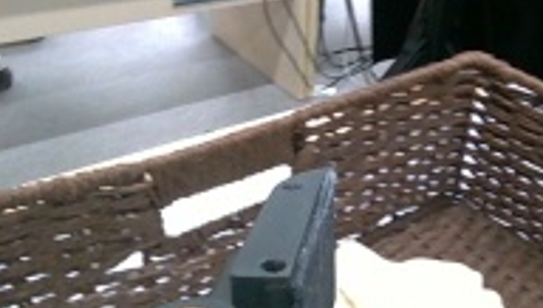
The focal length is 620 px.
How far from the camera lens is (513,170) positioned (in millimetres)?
398

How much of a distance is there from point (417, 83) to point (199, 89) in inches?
63.83

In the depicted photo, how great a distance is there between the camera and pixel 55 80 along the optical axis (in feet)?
6.591

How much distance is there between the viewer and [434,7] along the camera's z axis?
1.532 meters

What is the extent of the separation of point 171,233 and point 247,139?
0.062 meters

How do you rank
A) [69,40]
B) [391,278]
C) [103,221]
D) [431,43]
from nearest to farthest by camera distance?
[103,221] < [391,278] < [431,43] < [69,40]

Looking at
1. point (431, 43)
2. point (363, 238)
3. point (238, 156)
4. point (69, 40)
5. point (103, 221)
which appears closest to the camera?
point (103, 221)

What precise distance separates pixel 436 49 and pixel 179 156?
131.6 centimetres

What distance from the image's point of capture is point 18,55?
7.058ft

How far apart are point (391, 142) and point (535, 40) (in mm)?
1284

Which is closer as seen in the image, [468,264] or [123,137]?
[468,264]

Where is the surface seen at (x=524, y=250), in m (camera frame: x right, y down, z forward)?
(0.175, 0.067, 0.401)

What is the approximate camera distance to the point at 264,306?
2.88 inches

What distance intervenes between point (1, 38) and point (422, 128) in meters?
1.287

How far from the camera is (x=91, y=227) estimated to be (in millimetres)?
305

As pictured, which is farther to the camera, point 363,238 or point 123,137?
point 123,137

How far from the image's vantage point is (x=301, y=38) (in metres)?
1.848

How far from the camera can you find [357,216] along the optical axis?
1.309 feet

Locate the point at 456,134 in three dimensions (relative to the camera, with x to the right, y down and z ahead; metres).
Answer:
(0.131, -0.014, 0.420)

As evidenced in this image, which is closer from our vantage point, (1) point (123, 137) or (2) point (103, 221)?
(2) point (103, 221)

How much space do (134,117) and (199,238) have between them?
153.4 centimetres

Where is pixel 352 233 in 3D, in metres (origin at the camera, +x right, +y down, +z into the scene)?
(0.054, 0.053, 0.403)

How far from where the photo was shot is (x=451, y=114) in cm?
40.8
